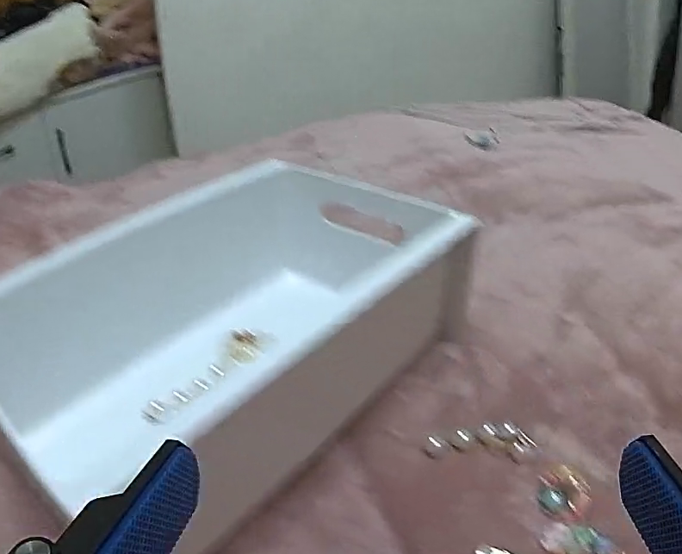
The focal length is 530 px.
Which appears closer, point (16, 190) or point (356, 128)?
point (16, 190)

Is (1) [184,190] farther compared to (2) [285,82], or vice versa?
(2) [285,82]

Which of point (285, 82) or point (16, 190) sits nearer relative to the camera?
point (16, 190)

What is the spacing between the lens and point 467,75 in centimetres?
145.6

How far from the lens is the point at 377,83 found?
135.7 cm

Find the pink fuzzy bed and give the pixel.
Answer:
[572, 253]

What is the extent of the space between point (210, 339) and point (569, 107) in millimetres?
744

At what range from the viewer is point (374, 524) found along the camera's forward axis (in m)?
0.25

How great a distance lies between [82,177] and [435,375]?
1429 millimetres

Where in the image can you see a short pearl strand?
(179,395)

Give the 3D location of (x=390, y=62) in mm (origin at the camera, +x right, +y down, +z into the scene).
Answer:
(122, -579, 1343)

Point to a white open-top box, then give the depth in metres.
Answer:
(262, 307), 0.422 metres

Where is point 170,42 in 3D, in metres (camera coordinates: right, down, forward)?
(-0.398, -0.529, 1.079)

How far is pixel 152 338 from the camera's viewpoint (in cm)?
36.3

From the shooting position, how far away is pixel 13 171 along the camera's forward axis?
1338 millimetres

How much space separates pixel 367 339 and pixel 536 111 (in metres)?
0.68

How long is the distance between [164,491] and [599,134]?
78.2 centimetres

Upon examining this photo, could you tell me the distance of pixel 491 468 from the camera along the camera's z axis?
0.909 feet

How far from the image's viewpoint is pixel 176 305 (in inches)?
14.76

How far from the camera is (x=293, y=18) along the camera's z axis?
3.855 ft
